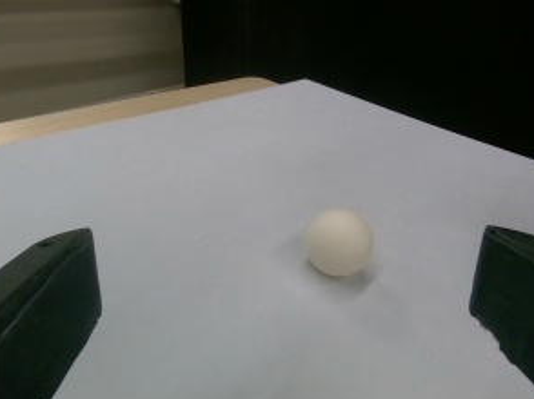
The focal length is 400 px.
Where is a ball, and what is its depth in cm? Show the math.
Pixel: (340, 242)
Endpoints: (304, 243), (373, 243)
Size in the image = 373 − 304 = 69 px
Real size ≈ 3.9 cm
Depth = focal length × real size ÷ size in the image = 400 × 3.9 ÷ 69 = 22.6 cm
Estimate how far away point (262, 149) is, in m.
0.377
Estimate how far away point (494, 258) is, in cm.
7.9
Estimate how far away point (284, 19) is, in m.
1.138
